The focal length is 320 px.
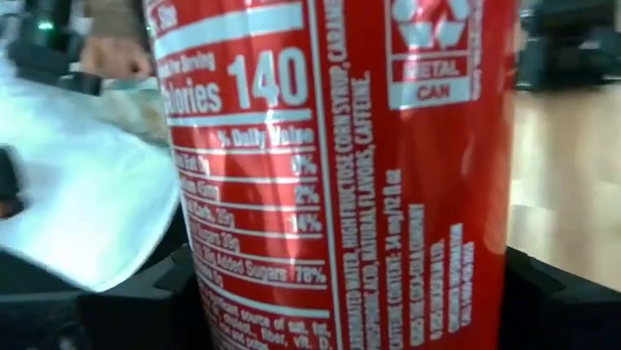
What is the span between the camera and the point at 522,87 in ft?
1.672

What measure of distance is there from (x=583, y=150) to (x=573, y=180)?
51mm

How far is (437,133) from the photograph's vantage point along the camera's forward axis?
5.2 cm

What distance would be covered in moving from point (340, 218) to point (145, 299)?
0.118ft

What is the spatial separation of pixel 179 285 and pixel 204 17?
0.049 m

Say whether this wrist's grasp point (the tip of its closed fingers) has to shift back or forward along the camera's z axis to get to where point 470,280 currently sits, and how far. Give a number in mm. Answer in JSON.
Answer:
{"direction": "back", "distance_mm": 50}

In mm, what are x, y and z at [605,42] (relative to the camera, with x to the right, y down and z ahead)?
(402, -183, 431)

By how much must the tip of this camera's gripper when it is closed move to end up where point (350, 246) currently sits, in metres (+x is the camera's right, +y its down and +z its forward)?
(-0.005, -0.007, -0.057)

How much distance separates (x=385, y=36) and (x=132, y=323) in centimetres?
5.6

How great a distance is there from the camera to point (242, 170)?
5.3cm

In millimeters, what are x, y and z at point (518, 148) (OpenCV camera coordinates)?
(306, -40, 471)

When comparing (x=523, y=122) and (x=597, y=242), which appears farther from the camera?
(x=523, y=122)

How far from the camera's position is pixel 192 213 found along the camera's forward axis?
6.2cm

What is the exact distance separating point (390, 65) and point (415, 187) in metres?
0.020

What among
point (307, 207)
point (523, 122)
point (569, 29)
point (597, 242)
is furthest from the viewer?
point (523, 122)

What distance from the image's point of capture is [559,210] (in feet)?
1.304

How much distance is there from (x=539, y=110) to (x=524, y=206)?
0.176 m

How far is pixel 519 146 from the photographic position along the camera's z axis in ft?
1.549

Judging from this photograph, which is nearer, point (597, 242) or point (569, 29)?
point (597, 242)

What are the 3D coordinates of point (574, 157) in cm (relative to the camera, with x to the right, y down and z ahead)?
(35.5, -2.3, 42.5)

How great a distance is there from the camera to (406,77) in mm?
49

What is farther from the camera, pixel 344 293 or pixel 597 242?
pixel 597 242

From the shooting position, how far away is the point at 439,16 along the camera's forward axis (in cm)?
4.8

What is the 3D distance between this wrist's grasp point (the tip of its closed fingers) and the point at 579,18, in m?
0.505

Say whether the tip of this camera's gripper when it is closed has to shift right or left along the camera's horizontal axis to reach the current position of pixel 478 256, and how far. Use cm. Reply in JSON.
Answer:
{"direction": "right", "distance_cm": 2.0}

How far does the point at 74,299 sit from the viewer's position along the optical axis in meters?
0.035

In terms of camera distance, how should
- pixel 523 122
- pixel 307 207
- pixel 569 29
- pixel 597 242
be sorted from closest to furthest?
pixel 307 207 → pixel 597 242 → pixel 569 29 → pixel 523 122
